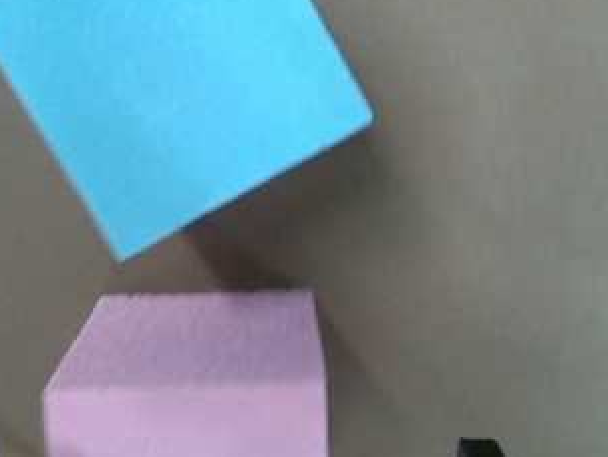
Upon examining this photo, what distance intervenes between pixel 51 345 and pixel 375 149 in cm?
10.7

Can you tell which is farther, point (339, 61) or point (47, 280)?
point (47, 280)

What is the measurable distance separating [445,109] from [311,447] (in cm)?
9.6

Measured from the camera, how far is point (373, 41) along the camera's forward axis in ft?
0.67

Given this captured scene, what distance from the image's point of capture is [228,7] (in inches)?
5.66

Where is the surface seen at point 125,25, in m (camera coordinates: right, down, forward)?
(-0.034, -0.038, 0.144)

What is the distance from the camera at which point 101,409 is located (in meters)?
0.16

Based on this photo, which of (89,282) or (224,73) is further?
(89,282)

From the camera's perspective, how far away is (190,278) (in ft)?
0.72

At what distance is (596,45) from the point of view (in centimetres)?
20.8

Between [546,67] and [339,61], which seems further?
[546,67]

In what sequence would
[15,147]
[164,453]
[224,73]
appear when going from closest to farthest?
1. [224,73]
2. [164,453]
3. [15,147]

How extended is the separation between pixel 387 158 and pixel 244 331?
61mm

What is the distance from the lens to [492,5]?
0.20 meters

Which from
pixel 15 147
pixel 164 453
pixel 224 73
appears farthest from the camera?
pixel 15 147

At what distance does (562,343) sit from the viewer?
0.23 metres

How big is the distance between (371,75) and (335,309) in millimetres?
66

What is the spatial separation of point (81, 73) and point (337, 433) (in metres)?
0.13

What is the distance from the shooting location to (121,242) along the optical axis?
0.15 metres

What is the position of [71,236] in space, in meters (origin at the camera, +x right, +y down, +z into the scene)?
(-0.065, 0.002, 0.215)

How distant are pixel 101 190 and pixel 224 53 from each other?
36 millimetres

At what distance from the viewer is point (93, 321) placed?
0.20 m

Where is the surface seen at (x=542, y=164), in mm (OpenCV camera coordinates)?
(65, -18, 215)
